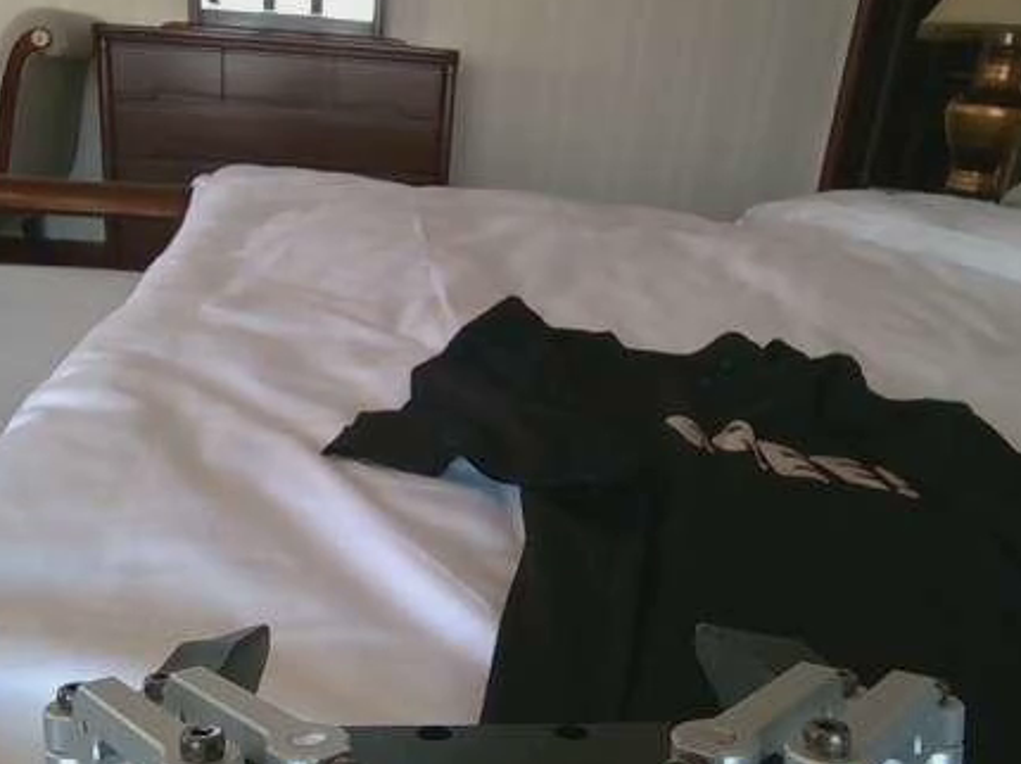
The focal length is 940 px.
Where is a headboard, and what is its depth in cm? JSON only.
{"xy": [200, 98], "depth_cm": 297.0}
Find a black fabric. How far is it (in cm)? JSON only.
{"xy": [929, 549], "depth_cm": 48.4}
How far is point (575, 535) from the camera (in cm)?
42.0
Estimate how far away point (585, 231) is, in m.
1.282
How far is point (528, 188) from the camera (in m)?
3.642
